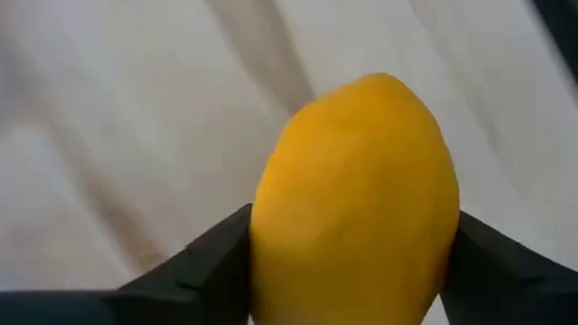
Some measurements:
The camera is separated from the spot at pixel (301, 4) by 0.162m.
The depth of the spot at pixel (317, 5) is 0.162m.
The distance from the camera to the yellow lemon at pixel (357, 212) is 0.074m.
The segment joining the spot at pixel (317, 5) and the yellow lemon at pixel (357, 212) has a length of 0.121m.
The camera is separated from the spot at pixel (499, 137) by 0.169m.
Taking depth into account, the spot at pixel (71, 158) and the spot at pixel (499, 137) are 0.204m apart.
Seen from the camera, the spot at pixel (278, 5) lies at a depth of 0.162m.
